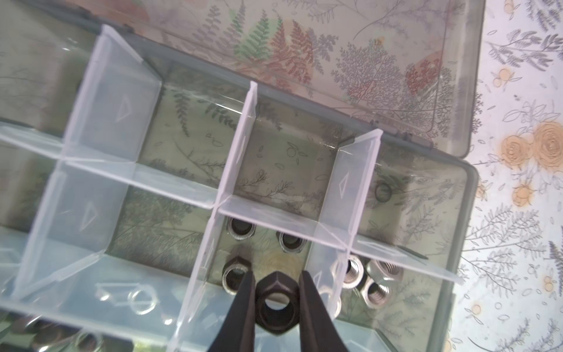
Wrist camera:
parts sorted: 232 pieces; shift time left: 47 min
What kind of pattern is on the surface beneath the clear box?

leafy plant print

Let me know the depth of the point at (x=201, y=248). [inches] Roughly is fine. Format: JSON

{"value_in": 4}

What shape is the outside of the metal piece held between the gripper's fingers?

It is hexagonal, with flat sides.

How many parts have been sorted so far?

232 pieces

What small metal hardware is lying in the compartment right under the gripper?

nuts

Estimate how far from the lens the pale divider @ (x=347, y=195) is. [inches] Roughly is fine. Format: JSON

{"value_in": 5}

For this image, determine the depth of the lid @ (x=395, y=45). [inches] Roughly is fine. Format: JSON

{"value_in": 7}

